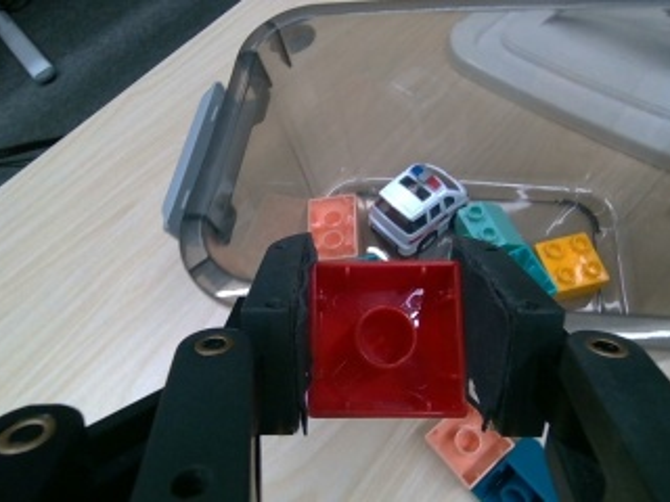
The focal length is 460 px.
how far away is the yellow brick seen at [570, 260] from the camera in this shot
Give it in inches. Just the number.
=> 10.2
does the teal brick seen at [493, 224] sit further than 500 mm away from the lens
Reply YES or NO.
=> NO.
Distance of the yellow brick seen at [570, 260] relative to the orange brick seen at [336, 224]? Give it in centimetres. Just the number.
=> 14.1
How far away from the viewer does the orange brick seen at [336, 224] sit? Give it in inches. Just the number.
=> 11.5
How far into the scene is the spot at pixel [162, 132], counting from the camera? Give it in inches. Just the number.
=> 15.4
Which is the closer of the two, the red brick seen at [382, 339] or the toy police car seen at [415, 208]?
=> red brick
